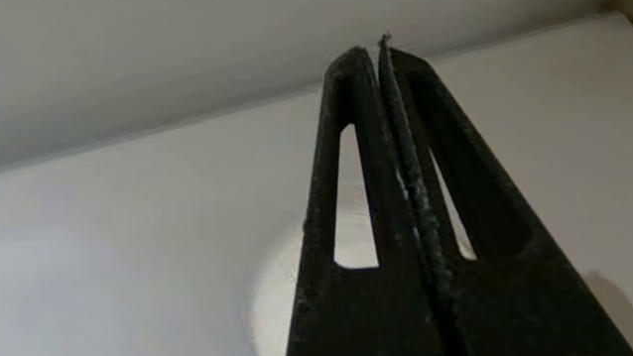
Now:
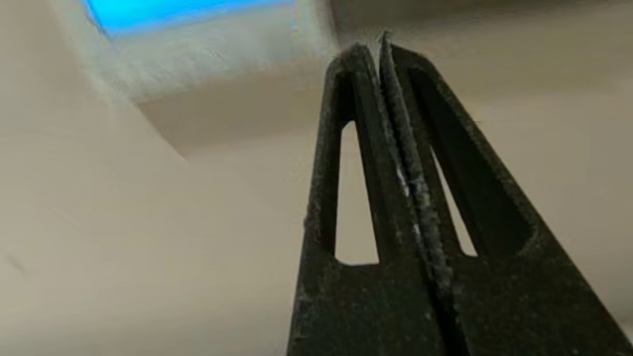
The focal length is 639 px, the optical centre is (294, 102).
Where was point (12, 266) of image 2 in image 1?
out of view
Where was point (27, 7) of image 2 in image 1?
out of view
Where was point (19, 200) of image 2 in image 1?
out of view
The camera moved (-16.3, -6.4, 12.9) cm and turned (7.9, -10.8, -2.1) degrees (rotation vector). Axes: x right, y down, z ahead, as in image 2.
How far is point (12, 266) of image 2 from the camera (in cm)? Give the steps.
In image 1: out of view, so can't triangulate
Depth by eye ≈ 29.5 cm
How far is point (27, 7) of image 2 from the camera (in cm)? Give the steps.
In image 1: out of view, so can't triangulate
Depth by eye ≈ 21.9 cm
